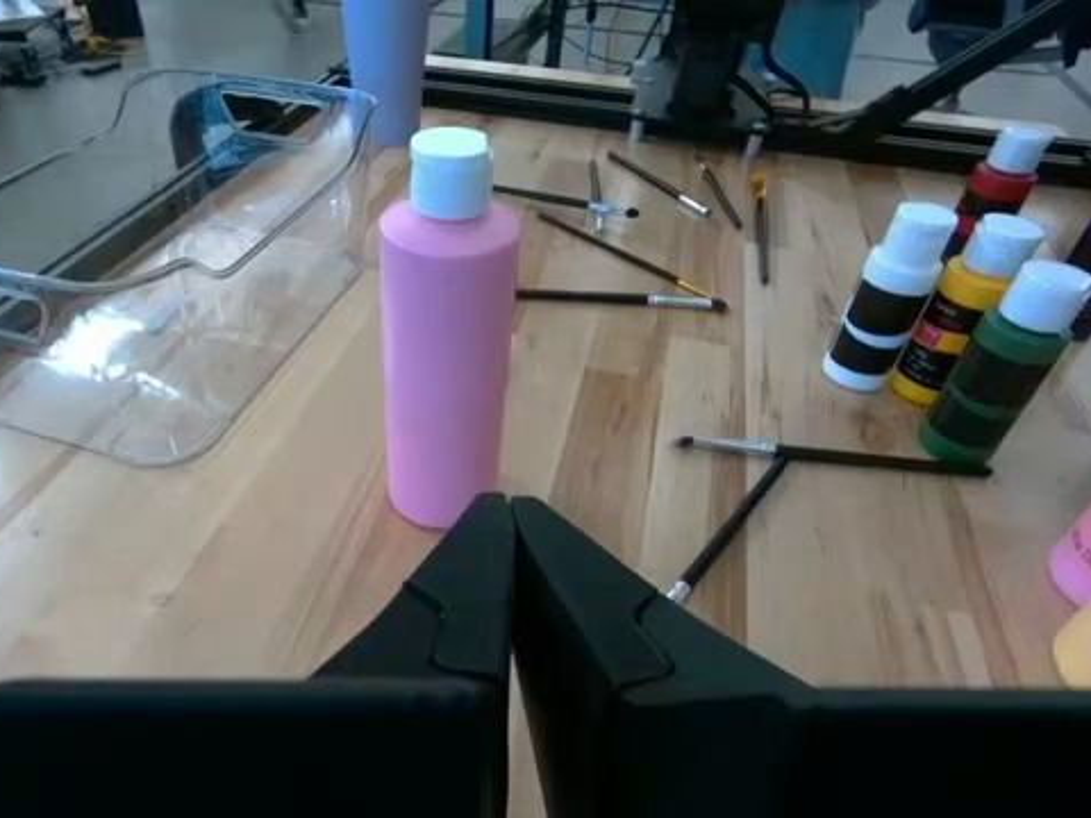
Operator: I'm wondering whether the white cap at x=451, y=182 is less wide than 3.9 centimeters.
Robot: Yes
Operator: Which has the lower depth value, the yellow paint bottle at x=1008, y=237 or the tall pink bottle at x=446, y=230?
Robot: The tall pink bottle
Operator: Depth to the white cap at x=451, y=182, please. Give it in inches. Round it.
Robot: About 9 inches
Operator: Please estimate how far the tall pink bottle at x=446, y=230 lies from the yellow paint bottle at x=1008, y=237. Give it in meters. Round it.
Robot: About 0.28 meters
